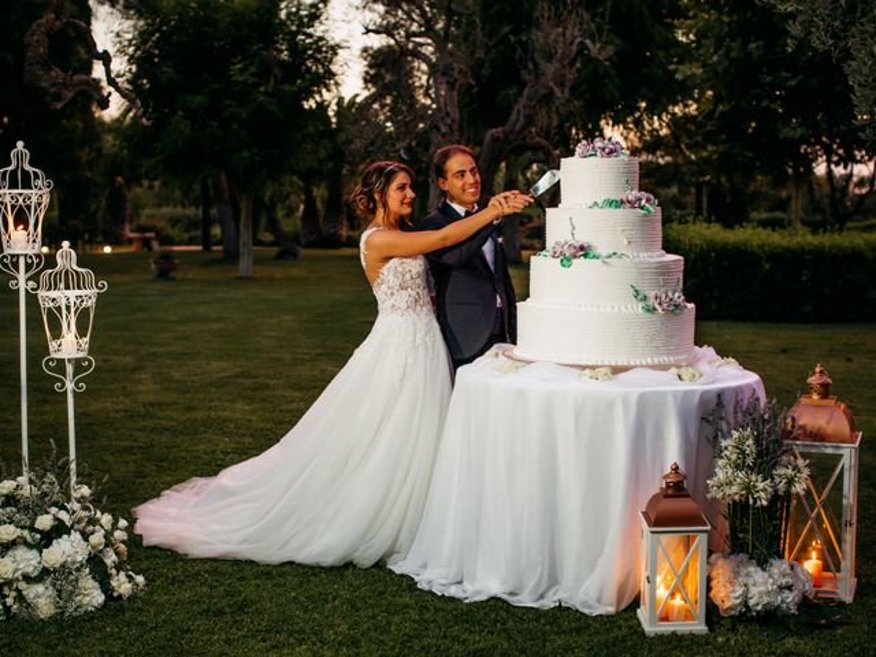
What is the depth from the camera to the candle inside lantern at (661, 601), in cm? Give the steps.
Opposite edges: (665, 585), (658, 617)
Actual size across the view ~ 14.9 cm
Size in the image = sqrt((665 - 658)**2 + (617 - 585)**2) = 33 px
Focal length ~ 1210 px
Distance = focal length * actual size / size in the image = 1210 * 14.9 / 33 = 546.3 cm
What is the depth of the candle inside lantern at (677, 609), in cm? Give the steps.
Opposite edges: (677, 593), (677, 622)
Actual size across the view ~ 13.0 cm
Size in the image = 622 - 593 = 29 px
Distance = focal length * actual size / size in the image = 1210 * 13.0 / 29 = 542.4 cm
